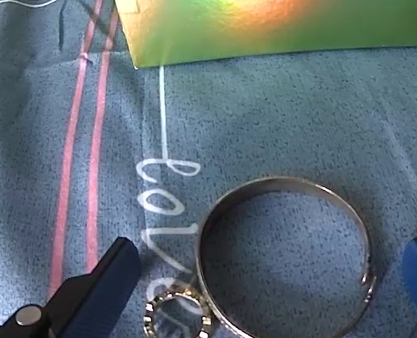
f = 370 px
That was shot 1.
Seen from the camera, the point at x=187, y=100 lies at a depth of 7 inches.
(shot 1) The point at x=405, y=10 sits 6 inches from the camera.
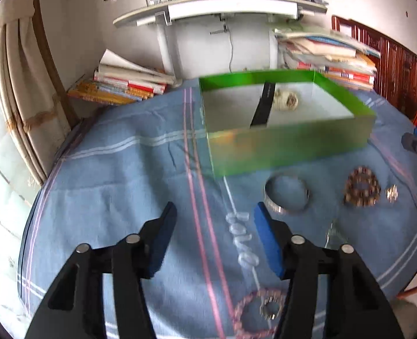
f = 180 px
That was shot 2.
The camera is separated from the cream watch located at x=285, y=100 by 12 inches.
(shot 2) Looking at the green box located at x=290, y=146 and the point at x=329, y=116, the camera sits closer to the green box located at x=290, y=146.
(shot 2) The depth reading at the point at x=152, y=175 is 10 inches.
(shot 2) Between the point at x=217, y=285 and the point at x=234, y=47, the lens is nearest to the point at x=217, y=285.
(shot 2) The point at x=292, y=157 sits 9 inches from the camera.
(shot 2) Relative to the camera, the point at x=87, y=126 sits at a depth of 17 inches.
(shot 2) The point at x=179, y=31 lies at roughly 18 inches from the camera.
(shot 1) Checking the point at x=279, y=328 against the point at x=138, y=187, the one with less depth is the point at x=279, y=328.
